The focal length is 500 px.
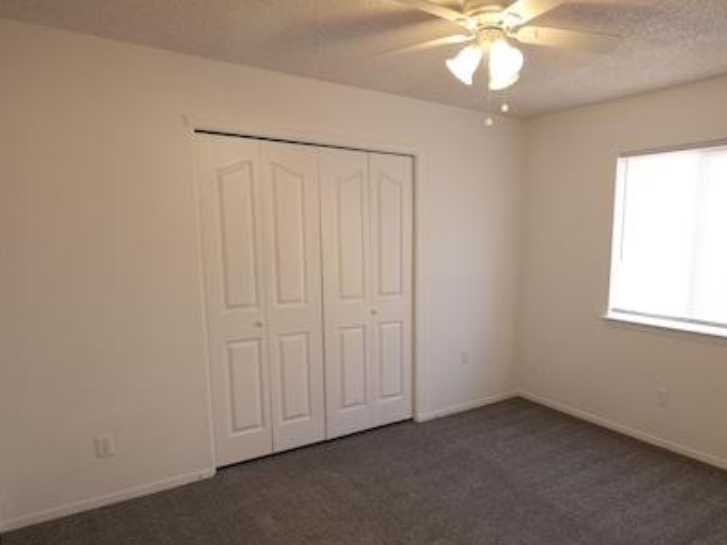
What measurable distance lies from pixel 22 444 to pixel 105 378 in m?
0.47

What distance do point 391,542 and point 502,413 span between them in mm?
1964

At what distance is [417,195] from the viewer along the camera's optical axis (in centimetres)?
391

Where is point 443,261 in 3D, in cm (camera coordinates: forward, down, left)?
(408, -8, -68)

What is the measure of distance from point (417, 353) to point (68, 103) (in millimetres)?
2655

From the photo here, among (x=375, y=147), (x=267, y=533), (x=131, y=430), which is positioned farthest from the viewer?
(x=375, y=147)

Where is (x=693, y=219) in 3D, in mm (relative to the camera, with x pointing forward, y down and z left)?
(3185, -370, -2291)

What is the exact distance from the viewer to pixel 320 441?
12.1 ft

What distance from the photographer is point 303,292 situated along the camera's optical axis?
3.57 meters

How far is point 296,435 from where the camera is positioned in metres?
3.59

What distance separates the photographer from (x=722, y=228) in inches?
118

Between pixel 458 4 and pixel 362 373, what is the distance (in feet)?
8.31

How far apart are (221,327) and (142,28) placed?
164 centimetres

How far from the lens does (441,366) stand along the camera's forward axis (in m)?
4.12

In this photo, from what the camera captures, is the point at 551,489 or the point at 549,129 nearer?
the point at 551,489

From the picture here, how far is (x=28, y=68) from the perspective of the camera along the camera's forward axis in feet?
9.27

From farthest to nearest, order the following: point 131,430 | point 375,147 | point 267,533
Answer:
point 375,147 > point 131,430 > point 267,533

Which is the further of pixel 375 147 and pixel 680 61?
pixel 375 147

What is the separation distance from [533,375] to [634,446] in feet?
3.90

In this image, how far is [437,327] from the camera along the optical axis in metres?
4.09

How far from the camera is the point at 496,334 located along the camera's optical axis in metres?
4.39

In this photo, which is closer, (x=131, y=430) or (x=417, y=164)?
(x=131, y=430)

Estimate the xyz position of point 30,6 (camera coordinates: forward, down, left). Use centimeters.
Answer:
(263, -116, 144)
